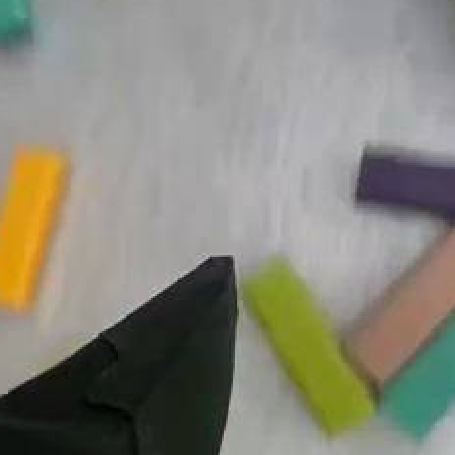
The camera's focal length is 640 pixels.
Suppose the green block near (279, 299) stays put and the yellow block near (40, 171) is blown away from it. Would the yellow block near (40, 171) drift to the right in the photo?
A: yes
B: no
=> B
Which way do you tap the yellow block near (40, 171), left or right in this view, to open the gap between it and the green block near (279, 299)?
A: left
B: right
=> A
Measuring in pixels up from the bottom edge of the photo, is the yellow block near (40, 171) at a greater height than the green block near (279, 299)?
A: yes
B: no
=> A
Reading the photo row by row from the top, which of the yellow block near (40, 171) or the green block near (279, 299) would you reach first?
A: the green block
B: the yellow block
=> B
